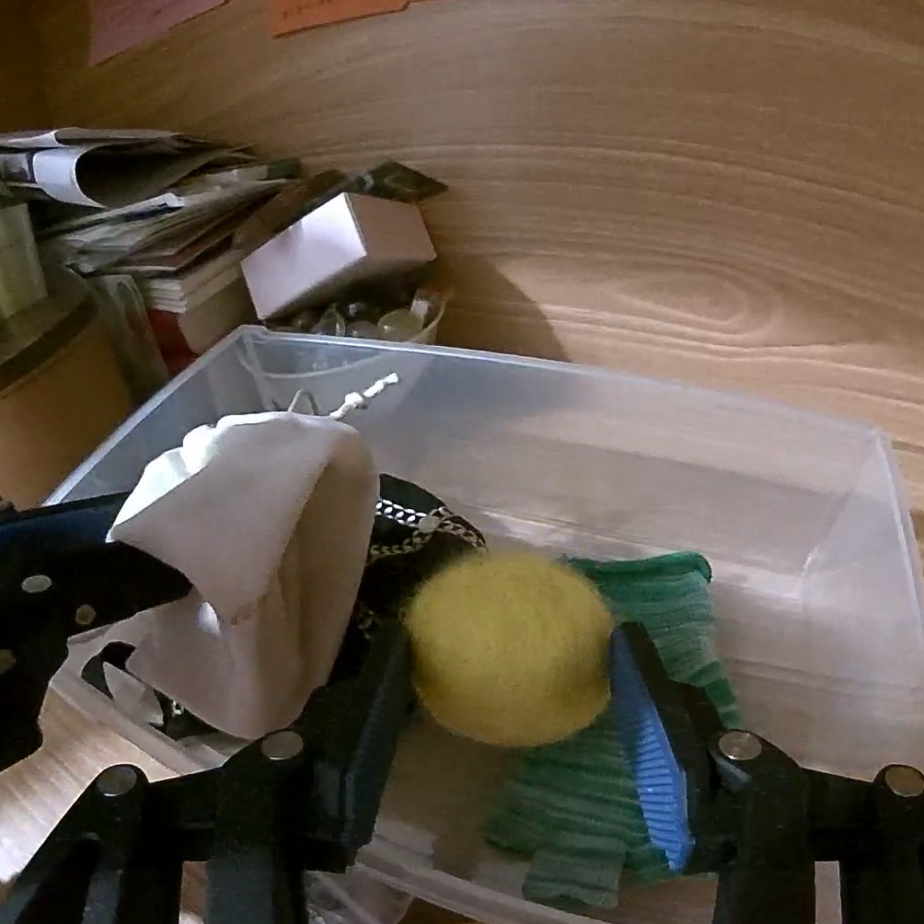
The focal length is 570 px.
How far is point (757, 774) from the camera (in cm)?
6.7
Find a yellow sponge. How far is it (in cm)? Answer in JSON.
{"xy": [509, 636], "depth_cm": 11.0}
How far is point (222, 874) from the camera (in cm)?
4.9
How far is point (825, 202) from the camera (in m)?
0.21
